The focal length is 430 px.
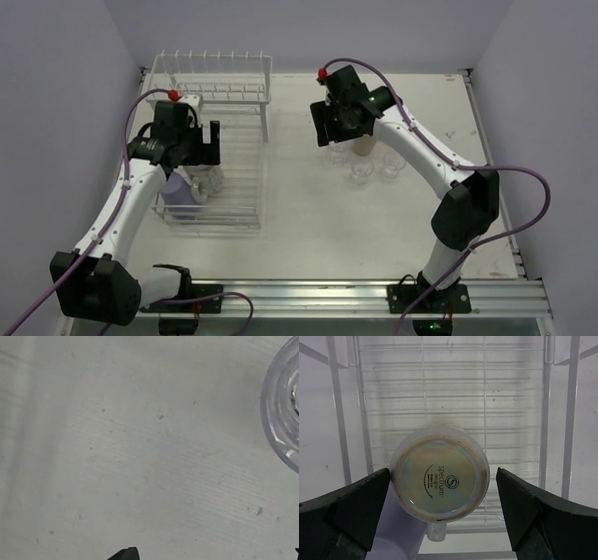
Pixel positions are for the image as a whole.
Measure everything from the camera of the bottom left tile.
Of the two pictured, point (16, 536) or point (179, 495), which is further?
point (16, 536)

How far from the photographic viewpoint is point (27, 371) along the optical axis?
0.335 m

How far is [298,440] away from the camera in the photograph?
29.0 centimetres

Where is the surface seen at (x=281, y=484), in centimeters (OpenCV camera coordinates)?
(9.5, 2.6, 29.9)

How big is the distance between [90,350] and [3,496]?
0.453 ft

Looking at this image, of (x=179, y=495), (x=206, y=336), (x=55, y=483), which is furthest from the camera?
(x=55, y=483)

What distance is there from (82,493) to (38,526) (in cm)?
5.0

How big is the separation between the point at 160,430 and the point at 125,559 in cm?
19.2

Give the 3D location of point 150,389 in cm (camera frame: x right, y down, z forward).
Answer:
(0.1, -4.1, 31.3)

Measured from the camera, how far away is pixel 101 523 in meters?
0.343

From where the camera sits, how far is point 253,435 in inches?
11.76

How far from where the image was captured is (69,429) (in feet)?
1.100

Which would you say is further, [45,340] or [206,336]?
[45,340]

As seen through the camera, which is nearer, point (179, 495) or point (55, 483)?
point (179, 495)

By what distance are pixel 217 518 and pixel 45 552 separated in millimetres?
147

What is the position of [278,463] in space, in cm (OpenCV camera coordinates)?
(9.3, 1.0, 29.7)

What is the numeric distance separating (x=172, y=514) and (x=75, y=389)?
0.116 meters

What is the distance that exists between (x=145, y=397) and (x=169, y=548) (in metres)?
0.118

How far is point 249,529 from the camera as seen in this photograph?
0.312m

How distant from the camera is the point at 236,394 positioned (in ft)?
0.975

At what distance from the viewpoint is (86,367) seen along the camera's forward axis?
323mm

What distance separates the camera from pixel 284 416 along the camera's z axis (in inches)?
11.41

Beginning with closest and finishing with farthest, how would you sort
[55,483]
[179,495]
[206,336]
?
1. [206,336]
2. [179,495]
3. [55,483]
